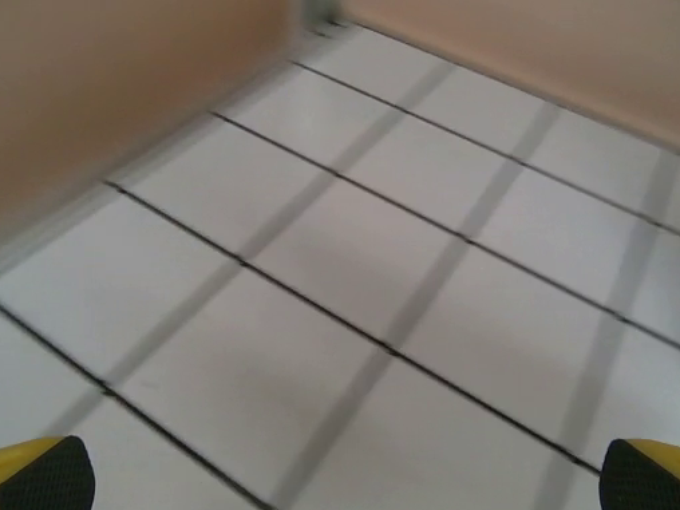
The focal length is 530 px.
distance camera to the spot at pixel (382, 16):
54 centimeters
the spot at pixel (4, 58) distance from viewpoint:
31 centimeters
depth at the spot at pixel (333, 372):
27 centimeters
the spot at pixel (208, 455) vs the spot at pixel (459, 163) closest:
the spot at pixel (208, 455)
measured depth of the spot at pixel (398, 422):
25 centimeters
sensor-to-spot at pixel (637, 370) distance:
29 centimeters
